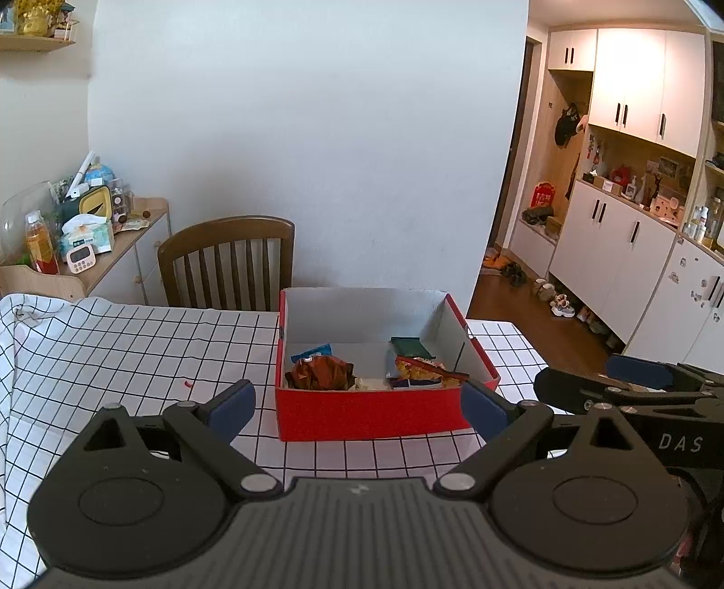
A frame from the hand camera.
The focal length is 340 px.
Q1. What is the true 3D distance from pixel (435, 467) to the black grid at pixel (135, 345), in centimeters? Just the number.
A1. 54.1

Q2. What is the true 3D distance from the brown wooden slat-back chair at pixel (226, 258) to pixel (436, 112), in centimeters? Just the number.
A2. 89.5

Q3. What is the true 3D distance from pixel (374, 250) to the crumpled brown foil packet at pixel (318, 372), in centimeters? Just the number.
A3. 96.1

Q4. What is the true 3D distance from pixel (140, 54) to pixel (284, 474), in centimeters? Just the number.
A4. 132.7

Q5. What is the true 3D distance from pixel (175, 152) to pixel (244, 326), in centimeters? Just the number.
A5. 82.5

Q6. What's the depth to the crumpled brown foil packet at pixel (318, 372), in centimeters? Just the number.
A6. 42.8

